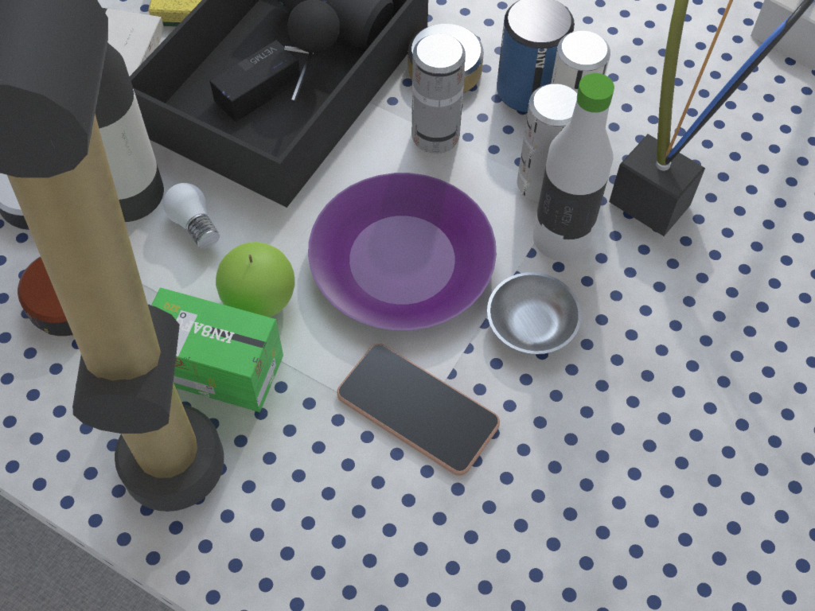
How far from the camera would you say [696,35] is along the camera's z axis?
1.265m

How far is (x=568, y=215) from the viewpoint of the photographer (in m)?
1.035

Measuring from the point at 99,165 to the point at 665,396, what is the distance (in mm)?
625

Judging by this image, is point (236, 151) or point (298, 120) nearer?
point (236, 151)

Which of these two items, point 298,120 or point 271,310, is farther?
point 298,120

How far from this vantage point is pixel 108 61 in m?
0.963

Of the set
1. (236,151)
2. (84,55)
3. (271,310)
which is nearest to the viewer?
(84,55)

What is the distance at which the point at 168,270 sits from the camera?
1.095 m

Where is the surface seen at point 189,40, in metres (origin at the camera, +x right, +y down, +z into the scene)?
(-0.242, -0.293, 1.189)

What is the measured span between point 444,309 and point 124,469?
336mm

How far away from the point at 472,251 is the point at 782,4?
46.5cm

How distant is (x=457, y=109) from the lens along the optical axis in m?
1.121

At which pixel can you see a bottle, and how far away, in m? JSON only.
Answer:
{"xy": [576, 174], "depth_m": 0.982}

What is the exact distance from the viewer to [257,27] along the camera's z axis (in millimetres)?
1262

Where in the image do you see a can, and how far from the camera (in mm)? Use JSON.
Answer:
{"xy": [530, 48], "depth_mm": 1114}

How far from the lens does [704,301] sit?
1082 mm

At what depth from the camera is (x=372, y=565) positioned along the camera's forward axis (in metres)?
0.944

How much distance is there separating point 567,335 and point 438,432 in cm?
16.2

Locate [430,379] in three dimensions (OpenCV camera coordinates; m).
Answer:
(0.022, 0.071, 1.026)
